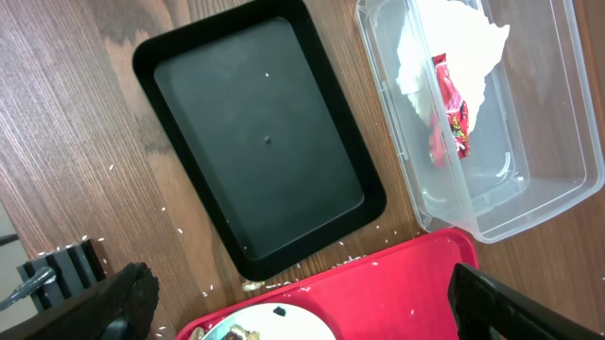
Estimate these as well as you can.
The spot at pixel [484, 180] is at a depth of 42.5 centimeters.
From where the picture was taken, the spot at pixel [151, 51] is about 30.4 centimeters away.
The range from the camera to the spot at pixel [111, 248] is 32.7 centimeters.
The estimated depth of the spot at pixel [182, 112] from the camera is 33.4 centimeters.
